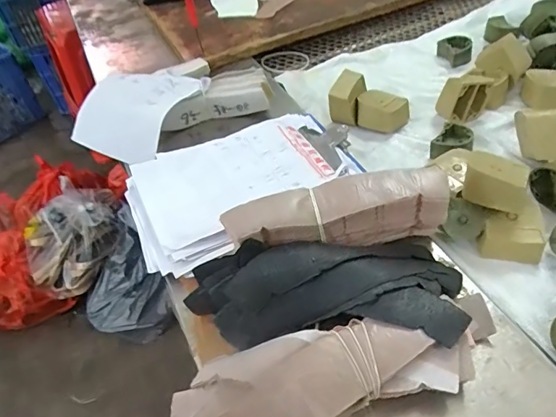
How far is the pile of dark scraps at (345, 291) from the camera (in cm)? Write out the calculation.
Edge pixels: (188, 295), (459, 291)
Physical size ~ 21.2 cm
Apparent size = sqrt((459 - 188)**2 + (295 - 291)**2) = 271 px
Focal length ~ 450 px
Distance from the camera = focal length * physical size / apparent size = 450 * 21.2 / 271 = 35.2 cm
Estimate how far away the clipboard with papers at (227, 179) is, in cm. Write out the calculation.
Edge pixels: (144, 259), (357, 164)
Physical size ~ 24.7 cm
Apparent size = sqrt((357 - 144)**2 + (259 - 164)**2) = 233 px
Distance from the camera = focal length * physical size / apparent size = 450 * 24.7 / 233 = 47.7 cm
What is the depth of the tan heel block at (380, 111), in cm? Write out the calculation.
Edge pixels: (357, 111), (409, 111)
Physical size ~ 6.5 cm
Apparent size = 409 - 357 = 52 px
Distance from the camera = focal length * physical size / apparent size = 450 * 6.5 / 52 = 56.2 cm
